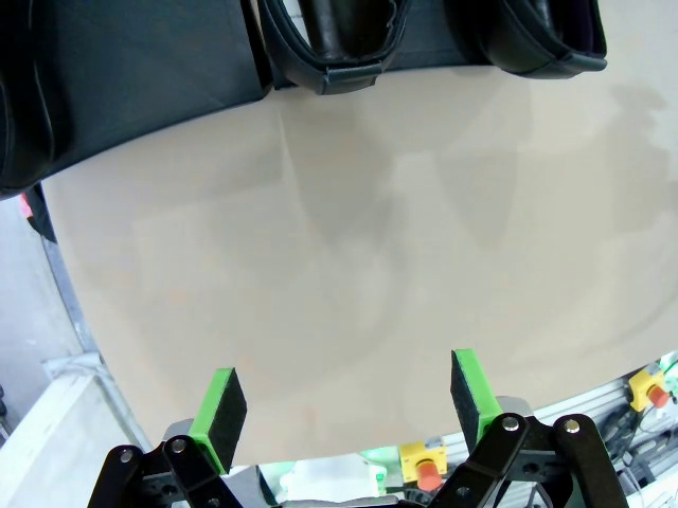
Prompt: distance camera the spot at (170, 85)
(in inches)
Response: It's roughly 8.6 in from the lens.

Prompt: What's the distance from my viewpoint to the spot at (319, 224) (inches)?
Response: 12.9 in or so.

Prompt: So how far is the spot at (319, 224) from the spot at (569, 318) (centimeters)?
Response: roughly 29.6 cm

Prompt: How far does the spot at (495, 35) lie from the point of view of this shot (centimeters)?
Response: Around 17.8 cm.

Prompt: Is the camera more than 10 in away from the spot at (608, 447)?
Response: Yes.

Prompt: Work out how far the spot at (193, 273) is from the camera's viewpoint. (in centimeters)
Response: Depth: 33.4 cm.

